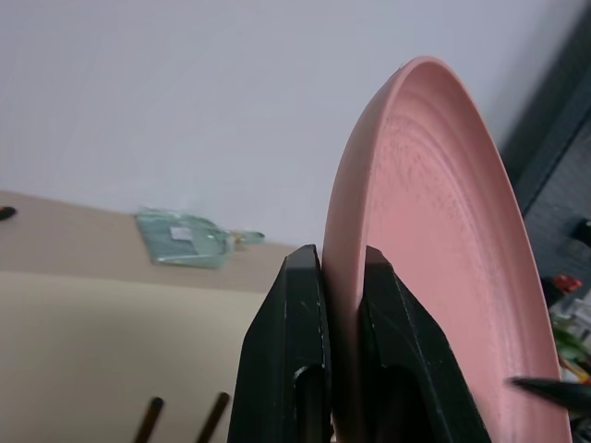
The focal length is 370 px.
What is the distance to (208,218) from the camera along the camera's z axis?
64.0 cm

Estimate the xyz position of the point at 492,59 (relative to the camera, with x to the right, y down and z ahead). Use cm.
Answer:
(43.8, -37.0, 80.9)

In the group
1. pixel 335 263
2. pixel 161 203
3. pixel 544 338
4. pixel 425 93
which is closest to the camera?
pixel 335 263

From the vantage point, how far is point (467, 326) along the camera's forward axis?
19.4 centimetres

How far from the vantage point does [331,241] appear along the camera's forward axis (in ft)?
0.26

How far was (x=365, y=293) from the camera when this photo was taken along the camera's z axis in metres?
0.07

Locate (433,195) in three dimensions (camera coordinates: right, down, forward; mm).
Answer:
(68, -15, 181)

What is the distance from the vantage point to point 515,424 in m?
0.19

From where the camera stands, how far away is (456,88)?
0.537 feet

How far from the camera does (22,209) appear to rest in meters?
0.44

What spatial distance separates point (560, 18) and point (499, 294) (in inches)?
36.22

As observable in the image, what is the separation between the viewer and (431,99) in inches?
6.37

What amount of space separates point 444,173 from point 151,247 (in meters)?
0.41

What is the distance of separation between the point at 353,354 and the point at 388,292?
0.044 ft

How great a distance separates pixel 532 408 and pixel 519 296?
0.06m

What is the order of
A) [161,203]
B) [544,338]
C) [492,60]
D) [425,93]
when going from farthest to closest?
[492,60] → [161,203] → [544,338] → [425,93]

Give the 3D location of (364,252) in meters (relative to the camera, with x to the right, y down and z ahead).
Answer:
(0.013, 0.006, 0.072)

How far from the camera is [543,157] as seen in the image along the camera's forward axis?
815 mm

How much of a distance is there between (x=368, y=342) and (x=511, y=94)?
103.5cm

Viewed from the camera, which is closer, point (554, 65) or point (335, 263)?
point (335, 263)

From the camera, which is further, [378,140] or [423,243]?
[423,243]

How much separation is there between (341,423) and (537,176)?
944mm

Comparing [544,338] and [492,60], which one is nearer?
[544,338]
